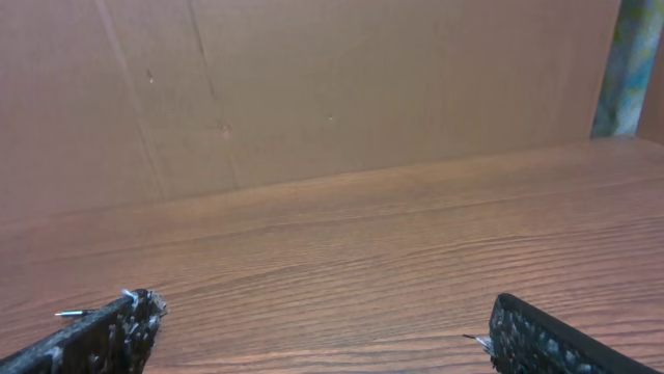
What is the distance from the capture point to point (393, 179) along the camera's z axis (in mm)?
581

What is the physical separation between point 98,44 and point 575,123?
821mm

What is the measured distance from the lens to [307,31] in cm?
53.2

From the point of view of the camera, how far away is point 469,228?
42.4 cm

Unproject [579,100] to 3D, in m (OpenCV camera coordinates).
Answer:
(0.435, -0.147, 0.582)

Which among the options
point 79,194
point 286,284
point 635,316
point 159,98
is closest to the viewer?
point 635,316

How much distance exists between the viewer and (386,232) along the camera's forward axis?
0.443 metres

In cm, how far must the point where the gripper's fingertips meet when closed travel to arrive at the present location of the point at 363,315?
24.9

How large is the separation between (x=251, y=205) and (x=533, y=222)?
421mm

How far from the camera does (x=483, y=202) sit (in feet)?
1.546

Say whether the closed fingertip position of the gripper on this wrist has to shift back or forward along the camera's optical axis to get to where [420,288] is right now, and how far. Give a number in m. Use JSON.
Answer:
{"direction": "forward", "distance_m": 0.251}

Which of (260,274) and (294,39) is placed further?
(294,39)

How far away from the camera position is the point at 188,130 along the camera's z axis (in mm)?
596

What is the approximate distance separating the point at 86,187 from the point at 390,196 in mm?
571

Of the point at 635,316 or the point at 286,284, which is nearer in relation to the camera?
the point at 635,316

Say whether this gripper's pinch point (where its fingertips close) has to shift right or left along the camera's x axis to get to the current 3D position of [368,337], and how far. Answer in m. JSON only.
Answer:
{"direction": "right", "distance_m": 0.035}

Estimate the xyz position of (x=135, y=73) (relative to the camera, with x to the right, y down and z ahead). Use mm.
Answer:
(-321, -184, 554)

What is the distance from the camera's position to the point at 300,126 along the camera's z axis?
0.596 metres

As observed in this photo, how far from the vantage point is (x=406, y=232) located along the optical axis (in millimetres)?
436

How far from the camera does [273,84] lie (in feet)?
1.858

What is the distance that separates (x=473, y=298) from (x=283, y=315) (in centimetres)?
18.7

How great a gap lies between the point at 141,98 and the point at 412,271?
1.698 ft

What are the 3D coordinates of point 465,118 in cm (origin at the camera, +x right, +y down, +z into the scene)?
(24.0, -11.6, 59.4)

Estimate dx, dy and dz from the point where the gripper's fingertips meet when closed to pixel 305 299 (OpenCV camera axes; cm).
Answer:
(-2.5, 8.6, 26.1)

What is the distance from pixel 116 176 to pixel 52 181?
0.125 meters

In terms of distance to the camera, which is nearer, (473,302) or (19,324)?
(473,302)

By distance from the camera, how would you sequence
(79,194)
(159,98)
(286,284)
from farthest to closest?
(79,194), (159,98), (286,284)
